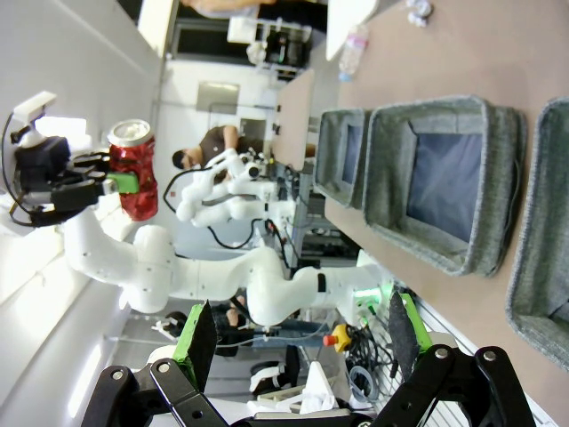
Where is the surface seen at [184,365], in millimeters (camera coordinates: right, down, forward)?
(-35, 51, 104)

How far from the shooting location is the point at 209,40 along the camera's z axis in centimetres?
536.6

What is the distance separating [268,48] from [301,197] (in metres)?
3.987

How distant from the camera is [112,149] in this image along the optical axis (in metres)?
0.331

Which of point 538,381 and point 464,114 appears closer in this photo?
point 538,381

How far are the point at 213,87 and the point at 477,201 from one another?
615.9 centimetres

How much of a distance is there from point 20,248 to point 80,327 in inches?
49.08

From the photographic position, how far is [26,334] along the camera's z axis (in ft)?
5.520

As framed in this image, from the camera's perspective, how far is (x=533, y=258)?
0.819 feet

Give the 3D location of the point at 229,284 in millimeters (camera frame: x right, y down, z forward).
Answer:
(-145, 171, 868)

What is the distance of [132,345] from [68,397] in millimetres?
1516

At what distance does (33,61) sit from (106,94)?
5.231 ft

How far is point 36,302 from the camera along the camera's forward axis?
6.179 feet

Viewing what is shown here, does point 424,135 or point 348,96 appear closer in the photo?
point 424,135

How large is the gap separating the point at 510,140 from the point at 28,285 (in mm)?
2641

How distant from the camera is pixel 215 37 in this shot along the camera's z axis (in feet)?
17.581

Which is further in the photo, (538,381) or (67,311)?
(67,311)

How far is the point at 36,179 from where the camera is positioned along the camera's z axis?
0.320 m

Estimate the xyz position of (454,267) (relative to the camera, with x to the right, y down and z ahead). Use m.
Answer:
(0.214, 0.057, 0.366)

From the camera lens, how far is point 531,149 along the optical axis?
0.305m

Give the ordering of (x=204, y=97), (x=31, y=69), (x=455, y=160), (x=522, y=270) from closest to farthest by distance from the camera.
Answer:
(x=522, y=270) < (x=455, y=160) < (x=31, y=69) < (x=204, y=97)

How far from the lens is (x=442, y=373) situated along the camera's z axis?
84mm

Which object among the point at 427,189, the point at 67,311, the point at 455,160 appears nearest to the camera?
the point at 455,160
